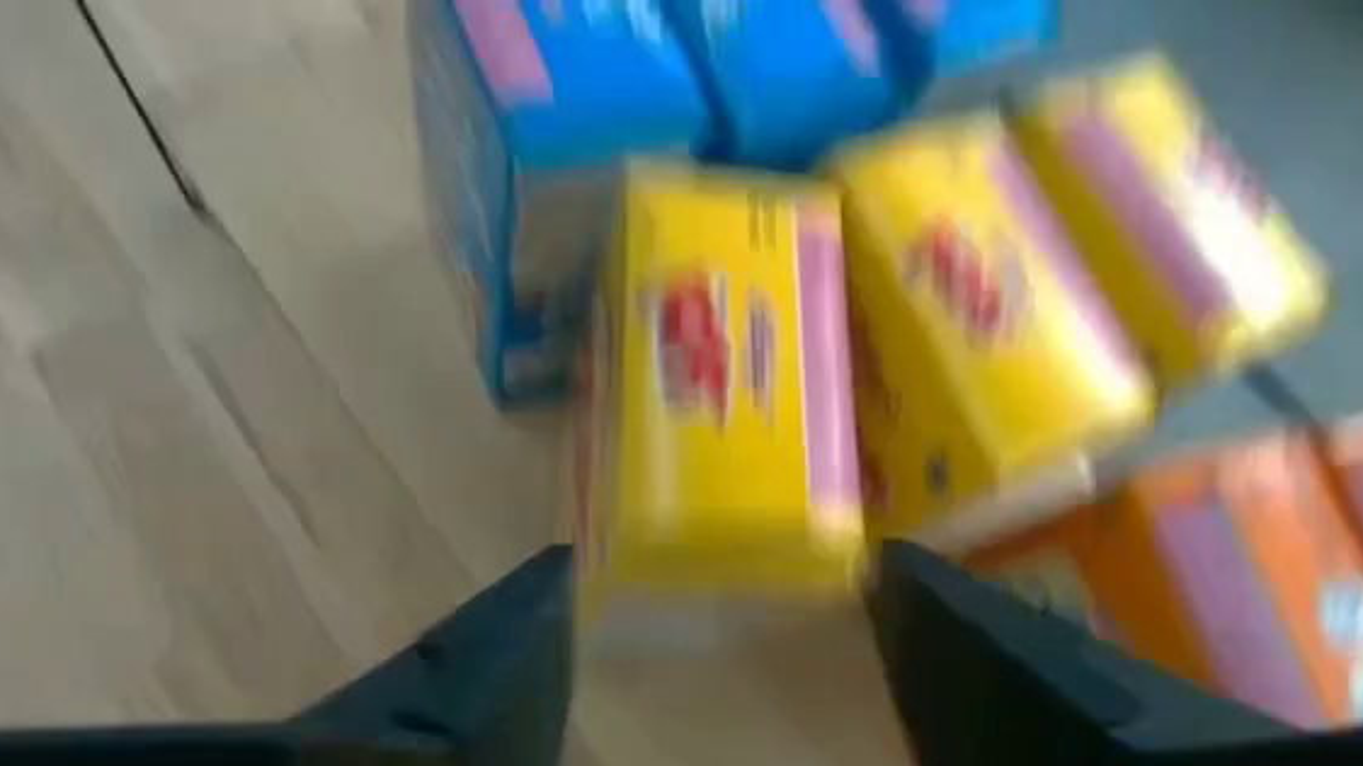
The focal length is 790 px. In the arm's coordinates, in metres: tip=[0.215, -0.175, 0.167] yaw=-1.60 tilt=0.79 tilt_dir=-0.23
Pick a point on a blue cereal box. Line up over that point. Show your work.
Blue cereal box: at (791, 64)
Spot straight below the gripper: (721, 589)
Error right in the picture ≈ 0.014 m
Error up in the picture ≈ 0.104 m
Picture right, in the arm's axes = (cos(yaw), sin(yaw)) = (cos(-1.60), sin(-1.60)) = (-0.029, -1.000)
Picture up, in the arm's axes = (-sin(yaw), cos(yaw)) = (1.000, -0.029)
Move = error right * picture right + error up * picture up = 0.014 * (-0.029, -1.000) + 0.104 * (1.000, -0.029) = (0.104, -0.017) m
New position = tip + move = (0.215, -0.175) + (0.104, -0.017) = (0.319, -0.192) m
Distance to move = sqrt(0.104^2 + (-0.017)^2) = 0.105 m
Already lined up (within 0.02 m)? 0.105 >= 0.02, so no
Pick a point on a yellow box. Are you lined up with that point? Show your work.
Yellow box: at (1002, 386)
Spot straight below the gripper: (721, 589)
Error right in the picture ≈ 0.051 m
Error up in the picture ≈ 0.038 m
Picture right, in the arm's axes = (cos(yaw), sin(yaw)) = (cos(-1.60), sin(-1.60)) = (-0.029, -1.000)
Picture up, in the arm's axes = (-sin(yaw), cos(yaw)) = (1.000, -0.029)
Move = error right * picture right + error up * picture up = 0.051 * (-0.029, -1.000) + 0.038 * (1.000, -0.029) = (0.037, -0.052) m
New position = tip + move = (0.215, -0.175) + (0.037, -0.052) = (0.252, -0.227) m
Distance to move = sqrt(0.037^2 + (-0.052)^2) = 0.064 m
Lined up (within 0.02 m)? 0.064 >= 0.02, so no
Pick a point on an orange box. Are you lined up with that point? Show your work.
Orange box: at (1208, 566)
Spot straight below the gripper: (721, 589)
Error right in the picture ≈ 0.089 m
Error up in the picture ≈ 0.009 m
Picture right, in the arm's axes = (cos(yaw), sin(yaw)) = (cos(-1.60), sin(-1.60)) = (-0.029, -1.000)
Picture up, in the arm's axes = (-sin(yaw), cos(yaw)) = (1.000, -0.029)
Move = error right * picture right + error up * picture up = 0.089 * (-0.029, -1.000) + 0.009 * (1.000, -0.029) = (0.006, -0.089) m
New position = tip + move = (0.215, -0.175) + (0.006, -0.089) = (0.221, -0.264) m
Distance to move = sqrt(0.006^2 + (-0.089)^2) = 0.089 m
Lined up (within 0.02 m)? 0.089 >= 0.02, so no
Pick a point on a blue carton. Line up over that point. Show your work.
Blue carton: at (556, 83)
Spot straight below the gripper: (721, 589)
Error right in the picture ≈ -0.032 m
Error up in the picture ≈ 0.090 m
Picture right, in the arm's axes = (cos(yaw), sin(yaw)) = (cos(-1.60), sin(-1.60)) = (-0.029, -1.000)
Picture up, in the arm's axes = (-sin(yaw), cos(yaw)) = (1.000, -0.029)
Move = error right * picture right + error up * picture up = -0.032 * (-0.029, -1.000) + 0.090 * (1.000, -0.029) = (0.091, 0.029) m
New position = tip + move = (0.215, -0.175) + (0.091, 0.029) = (0.306, -0.146) m
Distance to move = sqrt(0.091^2 + 0.029^2) = 0.096 m
Already lined up (within 0.02 m)? 0.096 >= 0.02, so no
